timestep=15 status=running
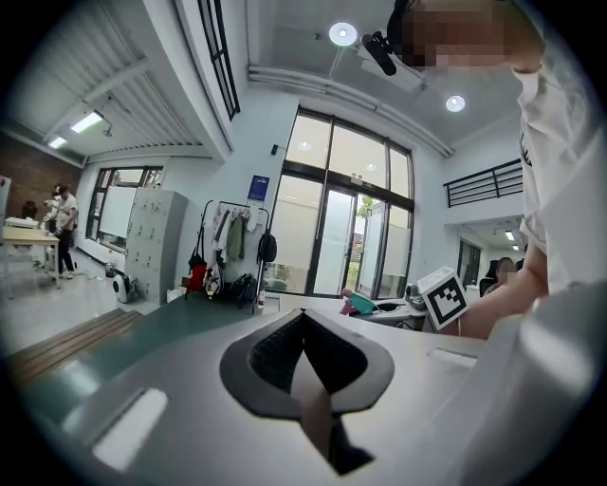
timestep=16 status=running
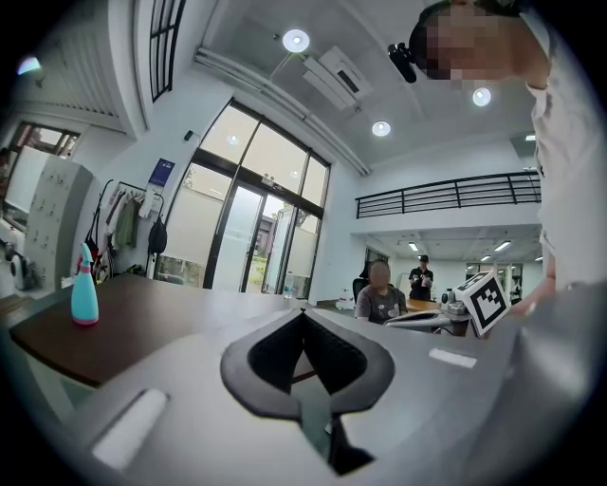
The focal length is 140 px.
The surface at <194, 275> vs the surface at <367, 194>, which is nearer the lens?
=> It's the surface at <194, 275>.
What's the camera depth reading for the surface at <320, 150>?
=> The camera is 12.6 ft from the surface at <320, 150>.
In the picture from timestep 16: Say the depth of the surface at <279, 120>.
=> About 9.7 ft from the camera.
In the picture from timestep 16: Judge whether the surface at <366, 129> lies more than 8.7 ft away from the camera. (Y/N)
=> Y
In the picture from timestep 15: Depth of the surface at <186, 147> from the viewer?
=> I'd say 6.3 ft.
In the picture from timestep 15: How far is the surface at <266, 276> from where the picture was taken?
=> 8.5 ft from the camera.
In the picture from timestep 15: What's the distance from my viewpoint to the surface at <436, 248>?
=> Approximately 9.7 ft.
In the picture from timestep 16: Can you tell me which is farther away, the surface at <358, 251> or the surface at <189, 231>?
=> The surface at <358, 251> is the farther one.
